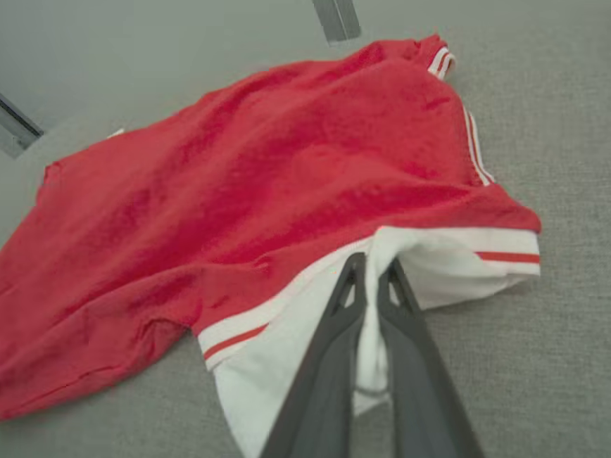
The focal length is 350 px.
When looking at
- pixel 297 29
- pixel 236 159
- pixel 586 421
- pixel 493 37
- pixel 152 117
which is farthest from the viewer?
pixel 297 29

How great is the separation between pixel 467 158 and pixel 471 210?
0.04 meters

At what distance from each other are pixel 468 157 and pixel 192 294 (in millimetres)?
159

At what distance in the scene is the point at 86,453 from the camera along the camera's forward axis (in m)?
0.20

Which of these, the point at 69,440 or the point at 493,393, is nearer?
the point at 493,393

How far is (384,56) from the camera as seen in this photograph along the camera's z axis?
242mm

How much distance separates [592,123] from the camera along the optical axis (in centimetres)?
17.3

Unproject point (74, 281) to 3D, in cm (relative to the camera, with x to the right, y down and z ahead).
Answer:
(-15.4, 3.5, 25.5)

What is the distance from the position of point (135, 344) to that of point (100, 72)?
984 mm

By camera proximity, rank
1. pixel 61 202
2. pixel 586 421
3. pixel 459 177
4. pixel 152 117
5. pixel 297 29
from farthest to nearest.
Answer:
pixel 297 29 → pixel 152 117 → pixel 61 202 → pixel 459 177 → pixel 586 421

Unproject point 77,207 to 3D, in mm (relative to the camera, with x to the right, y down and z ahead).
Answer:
(-187, -18, 316)

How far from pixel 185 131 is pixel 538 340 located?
0.855 ft

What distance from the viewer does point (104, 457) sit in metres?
0.20

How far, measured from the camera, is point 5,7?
0.87 metres

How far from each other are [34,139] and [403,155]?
132.1cm

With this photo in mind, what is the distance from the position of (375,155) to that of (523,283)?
0.330 ft

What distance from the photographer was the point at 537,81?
21.0 centimetres

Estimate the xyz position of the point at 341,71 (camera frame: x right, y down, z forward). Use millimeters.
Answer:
(28, -121, 268)

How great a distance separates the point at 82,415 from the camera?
21.6cm

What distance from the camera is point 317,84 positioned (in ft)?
0.90

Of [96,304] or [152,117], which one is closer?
[96,304]

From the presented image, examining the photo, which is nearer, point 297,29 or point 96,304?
point 96,304

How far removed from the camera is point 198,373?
0.19m
